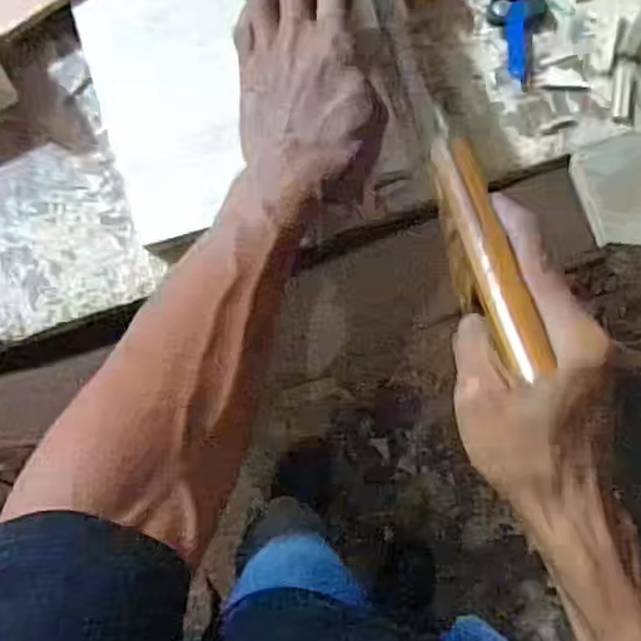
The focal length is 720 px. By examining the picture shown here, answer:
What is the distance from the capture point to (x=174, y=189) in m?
0.463

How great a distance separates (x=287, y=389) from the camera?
124.7 cm

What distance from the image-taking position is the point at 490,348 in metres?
0.326

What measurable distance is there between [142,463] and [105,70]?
29.6 centimetres

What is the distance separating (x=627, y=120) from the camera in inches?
18.26

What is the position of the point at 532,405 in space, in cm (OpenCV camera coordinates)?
(9.2, 3.7, 30.3)

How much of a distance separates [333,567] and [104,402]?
18.82 inches

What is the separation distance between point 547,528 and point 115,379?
0.635ft

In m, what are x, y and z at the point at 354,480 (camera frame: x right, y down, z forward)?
(0.065, 0.285, 1.266)

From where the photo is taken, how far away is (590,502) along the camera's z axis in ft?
0.997

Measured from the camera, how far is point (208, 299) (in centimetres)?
33.5

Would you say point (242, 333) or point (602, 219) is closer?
point (242, 333)

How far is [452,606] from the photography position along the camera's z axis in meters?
1.166

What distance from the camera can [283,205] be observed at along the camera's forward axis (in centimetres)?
37.8

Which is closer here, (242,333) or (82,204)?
(242,333)

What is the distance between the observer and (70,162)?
18.99 inches

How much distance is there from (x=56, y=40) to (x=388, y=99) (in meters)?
0.217

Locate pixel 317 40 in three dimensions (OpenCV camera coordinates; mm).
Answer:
(0, -157, 414)

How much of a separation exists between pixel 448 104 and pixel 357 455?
0.882 metres

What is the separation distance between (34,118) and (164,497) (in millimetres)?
311
